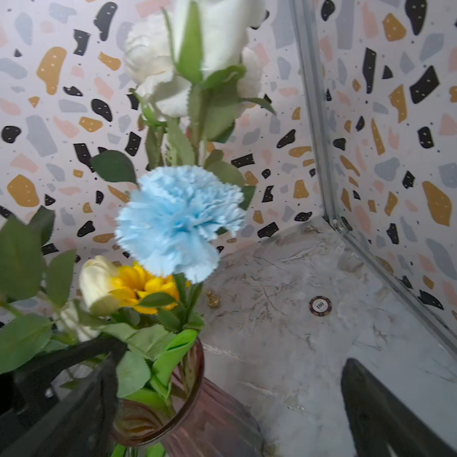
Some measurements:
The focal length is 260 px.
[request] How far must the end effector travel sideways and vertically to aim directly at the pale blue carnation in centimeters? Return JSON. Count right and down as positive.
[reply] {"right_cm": -3.2, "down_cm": -3.0}
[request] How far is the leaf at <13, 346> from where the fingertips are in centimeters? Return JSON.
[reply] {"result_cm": 16.8}
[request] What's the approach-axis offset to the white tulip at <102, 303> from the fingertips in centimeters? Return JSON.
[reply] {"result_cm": 8.6}
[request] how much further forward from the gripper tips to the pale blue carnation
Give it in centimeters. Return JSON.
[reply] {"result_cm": 6.4}
